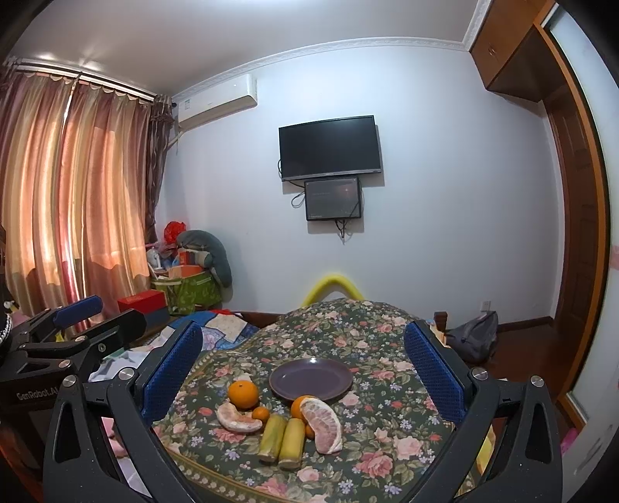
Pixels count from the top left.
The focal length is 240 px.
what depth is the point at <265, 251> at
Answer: approx. 1.91m
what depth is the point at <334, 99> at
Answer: approx. 1.57m
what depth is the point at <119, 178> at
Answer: approx. 1.52m
